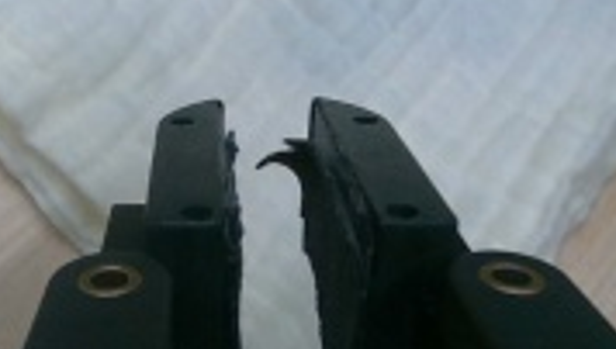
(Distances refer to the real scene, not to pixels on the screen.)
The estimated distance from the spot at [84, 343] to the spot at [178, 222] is 1.9 cm.
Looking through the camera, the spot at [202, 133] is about 10.0 cm away.
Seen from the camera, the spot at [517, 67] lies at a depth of 18.4 cm.
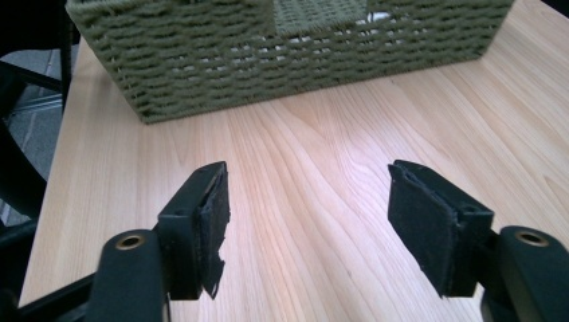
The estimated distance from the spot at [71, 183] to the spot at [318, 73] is 25.5 cm.
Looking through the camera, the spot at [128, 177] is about 26.3 cm away.
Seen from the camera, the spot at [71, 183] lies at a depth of 26.3 cm.
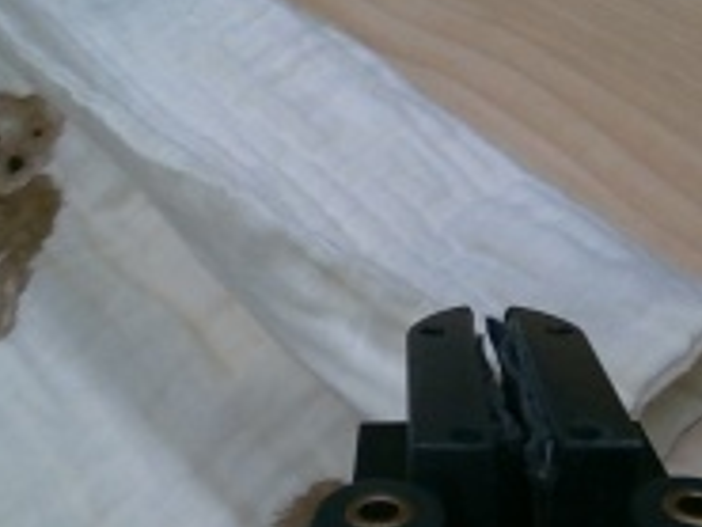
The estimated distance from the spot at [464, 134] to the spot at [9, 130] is 12.8 cm.
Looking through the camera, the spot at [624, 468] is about 7.1 cm away.
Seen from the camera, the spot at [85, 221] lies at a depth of 21.3 cm.
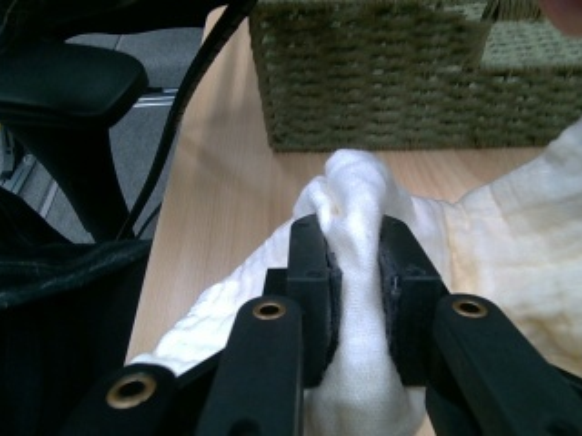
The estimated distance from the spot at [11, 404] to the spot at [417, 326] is 27.7 cm.
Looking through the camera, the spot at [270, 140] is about 31.3 cm away.
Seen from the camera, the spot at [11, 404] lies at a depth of 24.7 cm.
